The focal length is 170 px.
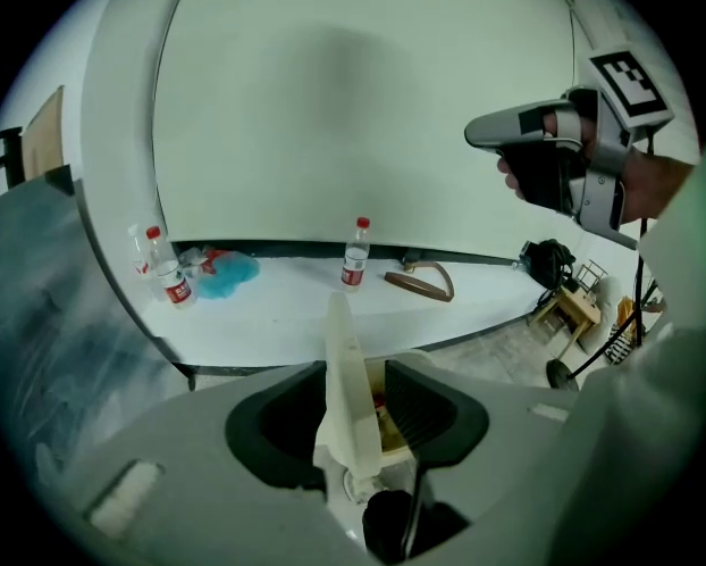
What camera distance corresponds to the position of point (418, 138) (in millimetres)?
379

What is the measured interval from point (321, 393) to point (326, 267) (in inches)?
21.33

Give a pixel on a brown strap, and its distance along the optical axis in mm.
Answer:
(421, 284), 588 mm

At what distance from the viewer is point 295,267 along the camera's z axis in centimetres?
58.0

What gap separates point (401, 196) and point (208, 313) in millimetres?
643

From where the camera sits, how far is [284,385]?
0.207ft

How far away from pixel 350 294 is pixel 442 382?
46.0 cm

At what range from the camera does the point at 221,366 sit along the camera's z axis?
0.48 m

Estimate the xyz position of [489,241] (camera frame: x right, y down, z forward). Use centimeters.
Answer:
(66.0, -19.8, 68.8)

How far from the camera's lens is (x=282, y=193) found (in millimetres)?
408

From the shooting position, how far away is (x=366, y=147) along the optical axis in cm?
37.8

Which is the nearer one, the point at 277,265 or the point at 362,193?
the point at 362,193

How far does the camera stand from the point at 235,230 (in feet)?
1.42

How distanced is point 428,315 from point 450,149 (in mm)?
548

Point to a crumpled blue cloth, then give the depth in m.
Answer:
(226, 273), 0.454 m

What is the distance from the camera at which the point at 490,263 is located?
3.008 feet

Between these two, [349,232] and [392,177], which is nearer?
[392,177]

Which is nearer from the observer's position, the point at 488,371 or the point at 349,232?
the point at 349,232

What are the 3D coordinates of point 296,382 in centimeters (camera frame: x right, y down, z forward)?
(-2.5, 4.4, 6.8)
